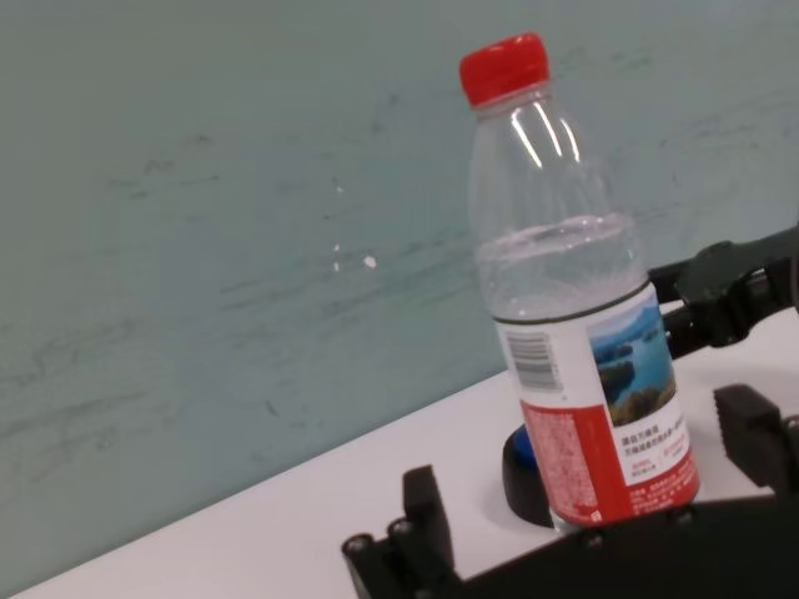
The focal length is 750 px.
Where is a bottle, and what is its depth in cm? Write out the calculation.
Location: (567, 287)
Edges: (487, 304), (640, 257)
Size in pixels = sqrt((640 - 487)^2 + (304 - 257)^2) = 160 px
Actual size: about 6.1 cm
Distance from the camera = focal length * actual size / size in pixels = 750 * 6.1 / 160 = 28.6 cm
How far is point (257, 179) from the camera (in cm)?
52.7
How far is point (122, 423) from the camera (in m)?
0.510
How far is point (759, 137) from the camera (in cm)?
71.0
